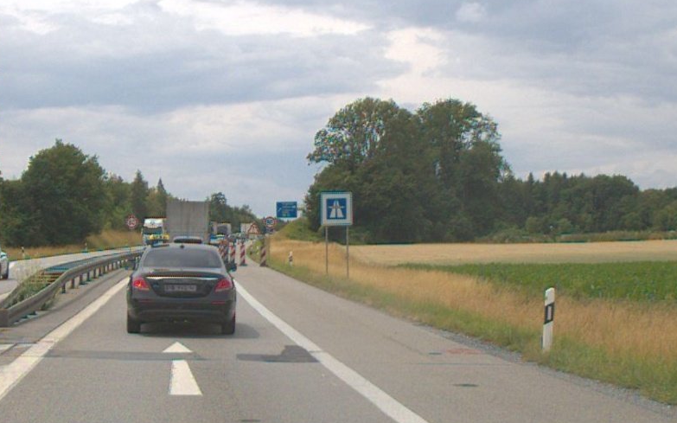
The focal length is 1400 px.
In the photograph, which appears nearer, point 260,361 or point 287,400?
point 287,400

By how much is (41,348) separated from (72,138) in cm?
388

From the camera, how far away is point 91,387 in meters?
14.7

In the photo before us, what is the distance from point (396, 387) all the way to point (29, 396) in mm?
4151

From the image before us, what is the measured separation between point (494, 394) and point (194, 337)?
8.63 meters

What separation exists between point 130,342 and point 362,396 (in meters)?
7.59

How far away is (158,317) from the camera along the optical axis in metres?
21.6

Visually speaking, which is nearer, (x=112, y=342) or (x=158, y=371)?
(x=158, y=371)

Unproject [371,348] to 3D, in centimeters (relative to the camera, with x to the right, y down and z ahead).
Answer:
(49, 199, 2145)

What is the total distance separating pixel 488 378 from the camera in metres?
16.7

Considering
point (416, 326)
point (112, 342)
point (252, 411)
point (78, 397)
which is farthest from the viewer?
point (416, 326)

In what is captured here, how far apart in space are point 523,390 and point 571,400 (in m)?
0.95

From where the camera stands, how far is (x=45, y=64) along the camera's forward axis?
72.7ft

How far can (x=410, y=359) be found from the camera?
19.6 metres

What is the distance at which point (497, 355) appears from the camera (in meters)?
20.9

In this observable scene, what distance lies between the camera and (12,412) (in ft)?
40.4

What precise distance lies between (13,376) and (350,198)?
41.5 meters

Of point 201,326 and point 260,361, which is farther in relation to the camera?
point 201,326

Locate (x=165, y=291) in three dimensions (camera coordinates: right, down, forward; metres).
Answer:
(-2.69, 1.18, 21.55)

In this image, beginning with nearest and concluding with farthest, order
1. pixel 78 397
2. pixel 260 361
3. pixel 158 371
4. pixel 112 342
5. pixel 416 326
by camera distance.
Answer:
pixel 78 397
pixel 158 371
pixel 260 361
pixel 112 342
pixel 416 326

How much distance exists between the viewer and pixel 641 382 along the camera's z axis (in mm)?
16277

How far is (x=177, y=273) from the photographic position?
21.8m

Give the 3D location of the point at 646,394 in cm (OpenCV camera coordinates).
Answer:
(333, 191, 1559)
